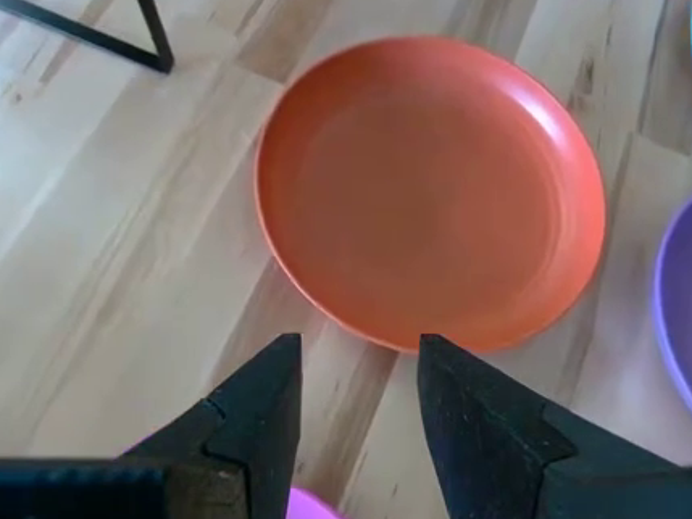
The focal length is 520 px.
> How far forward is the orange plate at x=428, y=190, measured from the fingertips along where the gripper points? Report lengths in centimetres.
21.8 centimetres.
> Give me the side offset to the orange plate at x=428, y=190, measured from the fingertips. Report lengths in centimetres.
5.5 centimetres right.
